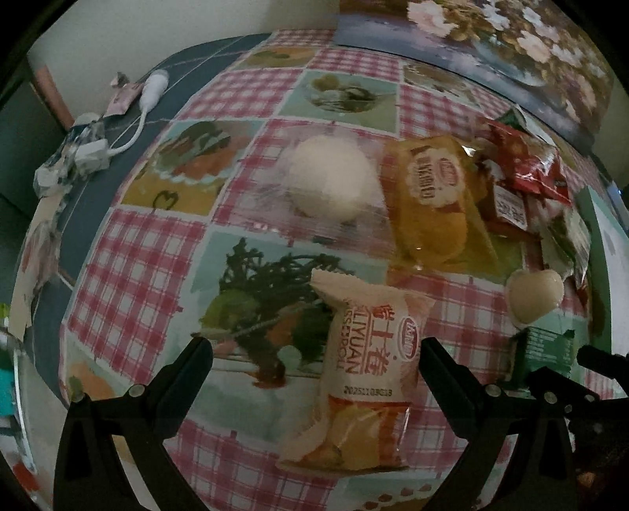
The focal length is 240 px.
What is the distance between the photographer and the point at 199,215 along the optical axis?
0.516ft

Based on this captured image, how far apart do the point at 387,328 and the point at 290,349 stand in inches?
2.28

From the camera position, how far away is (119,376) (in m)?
0.114

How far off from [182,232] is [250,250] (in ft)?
0.188

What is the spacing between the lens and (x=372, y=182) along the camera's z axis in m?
0.121

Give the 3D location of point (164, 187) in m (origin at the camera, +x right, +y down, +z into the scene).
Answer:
(-0.128, -0.071, 0.170)

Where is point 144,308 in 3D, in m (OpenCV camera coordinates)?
(-0.115, 0.026, 0.133)

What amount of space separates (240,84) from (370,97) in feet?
0.529

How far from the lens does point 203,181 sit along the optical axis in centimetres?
16.9

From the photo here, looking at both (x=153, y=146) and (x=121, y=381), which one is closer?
(x=121, y=381)

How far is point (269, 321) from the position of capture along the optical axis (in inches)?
5.16

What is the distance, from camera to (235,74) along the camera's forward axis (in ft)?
0.784

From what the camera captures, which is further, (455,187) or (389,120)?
(389,120)

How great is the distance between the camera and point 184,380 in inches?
2.93

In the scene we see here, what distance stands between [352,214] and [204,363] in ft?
0.328

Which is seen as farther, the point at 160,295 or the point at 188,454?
the point at 160,295

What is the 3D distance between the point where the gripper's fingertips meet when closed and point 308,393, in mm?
34

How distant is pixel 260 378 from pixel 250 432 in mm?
33

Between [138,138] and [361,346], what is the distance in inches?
12.58

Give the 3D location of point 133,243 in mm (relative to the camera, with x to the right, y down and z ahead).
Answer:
(-143, -21, 152)

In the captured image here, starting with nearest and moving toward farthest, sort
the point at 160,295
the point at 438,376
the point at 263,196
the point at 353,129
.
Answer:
the point at 438,376, the point at 160,295, the point at 263,196, the point at 353,129

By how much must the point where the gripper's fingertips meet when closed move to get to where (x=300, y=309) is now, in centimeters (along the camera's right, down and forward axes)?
(-0.7, -1.2, 0.3)

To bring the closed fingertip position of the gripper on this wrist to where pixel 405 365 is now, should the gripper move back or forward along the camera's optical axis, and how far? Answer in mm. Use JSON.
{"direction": "back", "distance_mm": 45}

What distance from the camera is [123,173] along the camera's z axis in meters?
0.183

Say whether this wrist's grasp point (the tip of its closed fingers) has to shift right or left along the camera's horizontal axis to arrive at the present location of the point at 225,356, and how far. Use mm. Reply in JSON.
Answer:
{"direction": "left", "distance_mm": 49}

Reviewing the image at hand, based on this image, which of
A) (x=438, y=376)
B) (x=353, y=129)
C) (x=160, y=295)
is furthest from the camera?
(x=353, y=129)

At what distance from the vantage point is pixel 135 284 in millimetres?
140
